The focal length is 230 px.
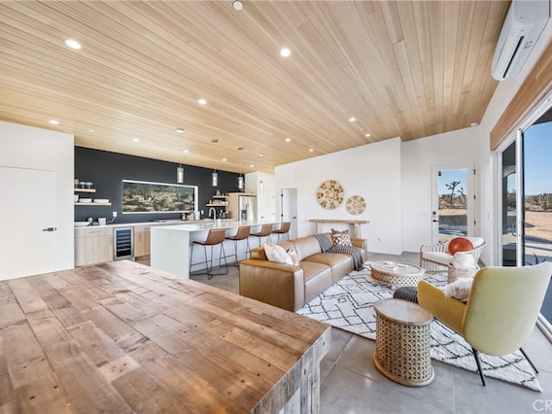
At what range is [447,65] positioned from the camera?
2700 millimetres

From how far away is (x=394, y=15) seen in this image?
1951 millimetres

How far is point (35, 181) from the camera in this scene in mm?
4288

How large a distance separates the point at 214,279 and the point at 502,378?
12.6ft

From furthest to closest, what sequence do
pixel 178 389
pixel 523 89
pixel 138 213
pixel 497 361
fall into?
1. pixel 138 213
2. pixel 523 89
3. pixel 497 361
4. pixel 178 389

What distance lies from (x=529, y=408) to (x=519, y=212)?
2352 mm

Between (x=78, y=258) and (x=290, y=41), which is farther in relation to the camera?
(x=78, y=258)

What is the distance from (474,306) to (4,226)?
6.32 meters

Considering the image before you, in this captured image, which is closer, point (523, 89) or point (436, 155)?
point (523, 89)

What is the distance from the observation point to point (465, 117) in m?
4.49

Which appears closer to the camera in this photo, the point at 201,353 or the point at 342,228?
the point at 201,353

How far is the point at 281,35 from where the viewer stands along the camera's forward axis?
218 cm

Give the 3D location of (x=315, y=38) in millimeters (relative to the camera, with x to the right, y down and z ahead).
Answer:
(396, -1651, 2227)

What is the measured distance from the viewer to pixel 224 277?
4358 millimetres

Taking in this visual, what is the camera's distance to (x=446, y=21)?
202cm

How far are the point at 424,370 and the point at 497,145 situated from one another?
3690mm

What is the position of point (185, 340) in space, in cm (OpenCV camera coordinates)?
(-39, 58, 103)

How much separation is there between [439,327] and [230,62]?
361 cm

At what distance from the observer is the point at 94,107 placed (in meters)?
3.53

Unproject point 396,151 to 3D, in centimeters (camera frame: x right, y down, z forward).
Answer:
(308, -141, 561)

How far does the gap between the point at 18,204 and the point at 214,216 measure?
484 cm

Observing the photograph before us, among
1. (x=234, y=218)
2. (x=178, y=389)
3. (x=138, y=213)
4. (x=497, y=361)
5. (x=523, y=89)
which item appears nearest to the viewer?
(x=178, y=389)

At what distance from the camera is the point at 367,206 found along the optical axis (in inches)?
243
